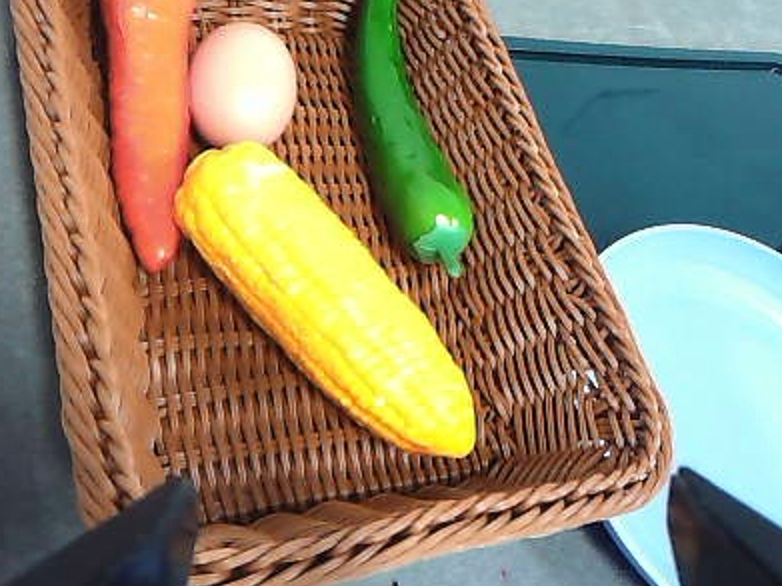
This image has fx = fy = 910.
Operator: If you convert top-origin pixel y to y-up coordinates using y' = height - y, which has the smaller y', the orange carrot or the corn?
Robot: The corn.
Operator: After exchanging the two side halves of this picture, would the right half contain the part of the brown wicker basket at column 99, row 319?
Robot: Yes.
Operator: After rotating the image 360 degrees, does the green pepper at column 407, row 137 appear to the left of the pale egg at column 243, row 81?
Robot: No.
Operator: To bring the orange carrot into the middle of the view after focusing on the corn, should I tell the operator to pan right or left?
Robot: Left.
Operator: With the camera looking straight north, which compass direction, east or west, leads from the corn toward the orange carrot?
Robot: West.
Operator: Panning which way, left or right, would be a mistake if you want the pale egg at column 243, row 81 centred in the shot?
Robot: Right.
